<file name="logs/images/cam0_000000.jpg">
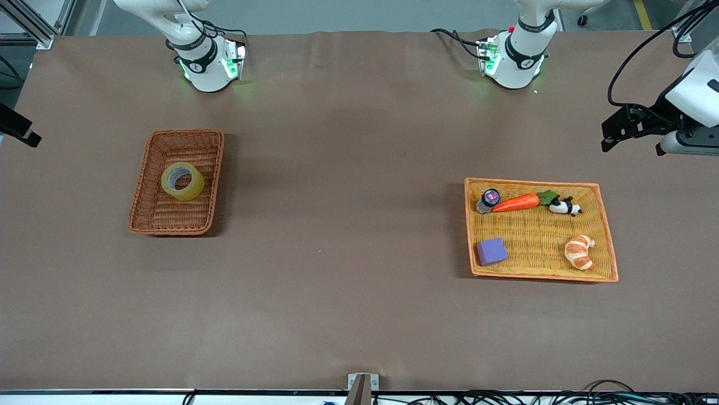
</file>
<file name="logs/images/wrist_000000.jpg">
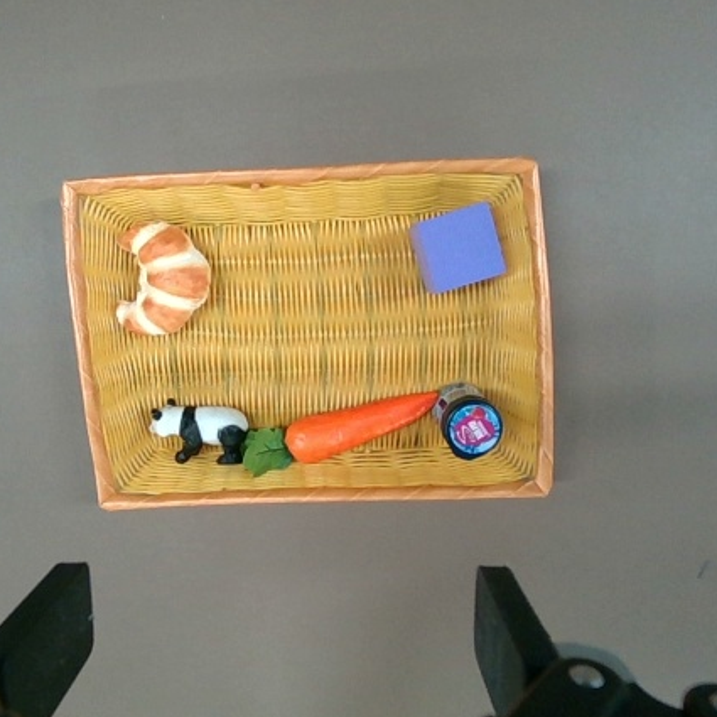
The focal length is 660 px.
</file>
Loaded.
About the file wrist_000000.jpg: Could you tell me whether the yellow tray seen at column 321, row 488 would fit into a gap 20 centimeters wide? nope
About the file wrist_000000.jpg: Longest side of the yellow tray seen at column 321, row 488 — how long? ~40.1 centimeters
